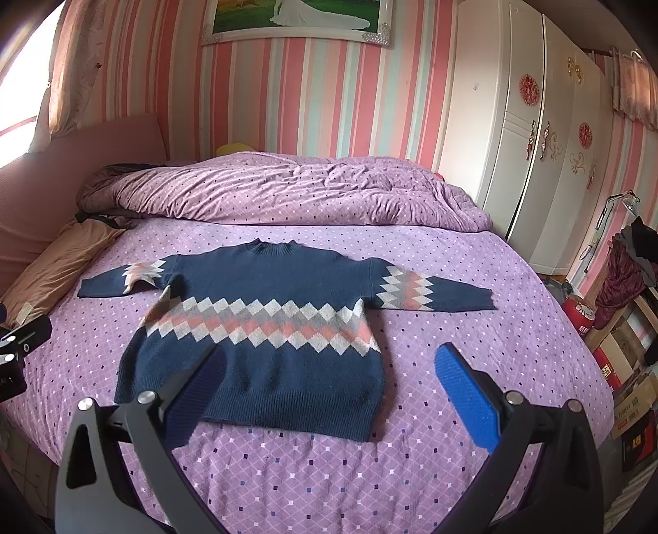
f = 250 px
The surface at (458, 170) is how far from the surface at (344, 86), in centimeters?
97.9cm
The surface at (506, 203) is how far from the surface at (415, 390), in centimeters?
147.4cm
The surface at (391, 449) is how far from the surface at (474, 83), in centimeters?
187.5cm
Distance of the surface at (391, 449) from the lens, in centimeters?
33.2cm from the camera.
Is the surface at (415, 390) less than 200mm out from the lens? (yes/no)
No
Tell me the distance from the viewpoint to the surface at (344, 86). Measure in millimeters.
Somewhere near 1418mm.
